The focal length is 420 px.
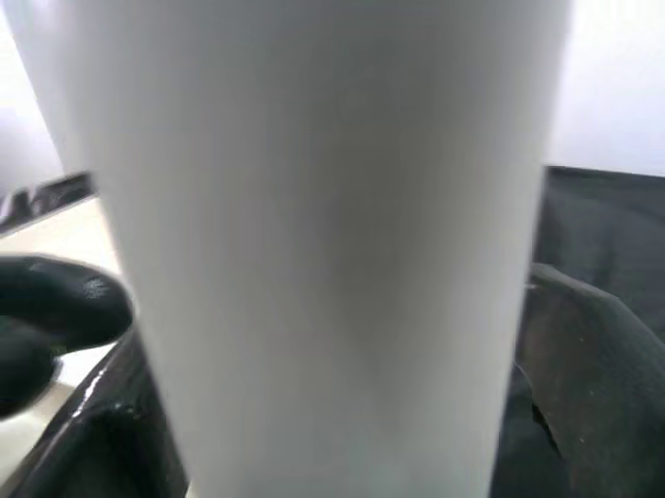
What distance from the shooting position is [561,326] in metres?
0.070

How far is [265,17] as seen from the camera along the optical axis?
1.88 inches

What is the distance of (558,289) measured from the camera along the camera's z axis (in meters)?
0.073

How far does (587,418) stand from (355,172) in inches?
2.04

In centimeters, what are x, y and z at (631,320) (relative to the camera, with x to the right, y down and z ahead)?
(4.6, 1.2, 6.4)

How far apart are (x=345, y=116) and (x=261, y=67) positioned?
0.011m

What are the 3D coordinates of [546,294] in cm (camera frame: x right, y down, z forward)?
(3.8, 0.9, 7.4)

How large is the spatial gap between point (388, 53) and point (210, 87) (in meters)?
0.022

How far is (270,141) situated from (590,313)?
0.056m

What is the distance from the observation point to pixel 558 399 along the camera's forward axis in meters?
0.070

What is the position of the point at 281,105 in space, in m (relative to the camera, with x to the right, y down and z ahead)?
(-0.006, -0.017, 0.051)

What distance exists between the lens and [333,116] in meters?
0.051

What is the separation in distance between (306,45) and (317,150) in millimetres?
12

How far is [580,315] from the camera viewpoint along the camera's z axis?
6.7cm

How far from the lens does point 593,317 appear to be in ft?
0.214

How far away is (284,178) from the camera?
0.054 meters

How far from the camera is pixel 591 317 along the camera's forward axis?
65mm
